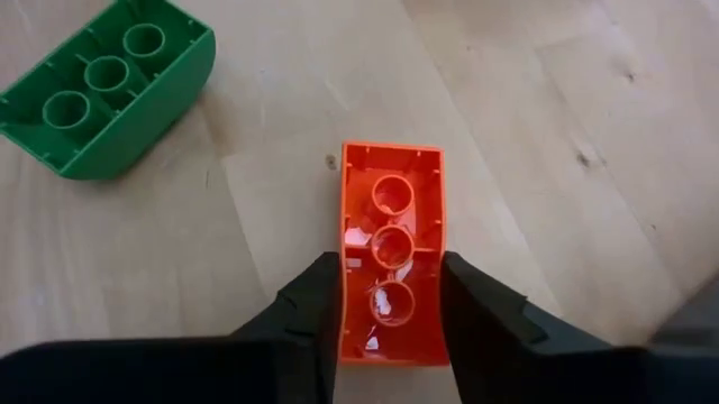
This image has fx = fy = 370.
Measured from the camera, the farther of the surface at 297,220 and the surface at 458,312 is the surface at 297,220.
Measured from the camera, the farther of the surface at 28,242 and the surface at 516,73 is the surface at 516,73.
Measured from the camera, the farther of the surface at 229,85 and the surface at 403,279 is the surface at 229,85.
